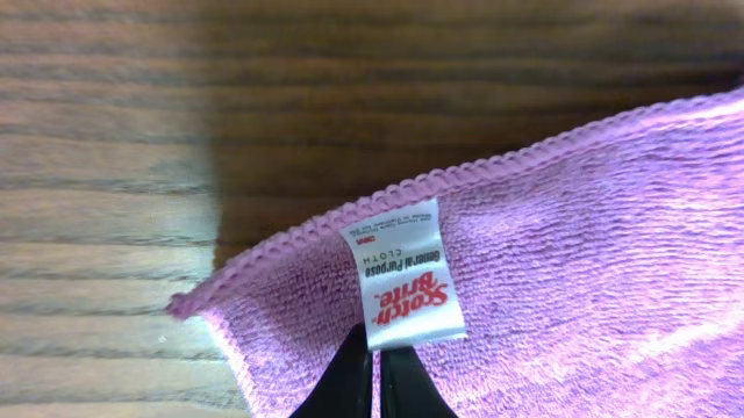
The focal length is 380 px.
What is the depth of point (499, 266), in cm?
8.7
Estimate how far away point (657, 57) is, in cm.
8.2
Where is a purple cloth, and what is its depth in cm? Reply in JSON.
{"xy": [593, 220], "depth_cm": 8.5}
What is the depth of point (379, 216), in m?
0.079
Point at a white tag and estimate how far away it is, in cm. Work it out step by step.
Pixel: (409, 296)
Endpoints: (388, 211), (418, 343)
Size in pixels = √((418 - 388)² + (343 - 211)²) = 135 px
Actual size ≈ 2.8 cm
Depth = focal length × actual size / size in pixels = 380 × 2.8 / 135 = 7.9 cm
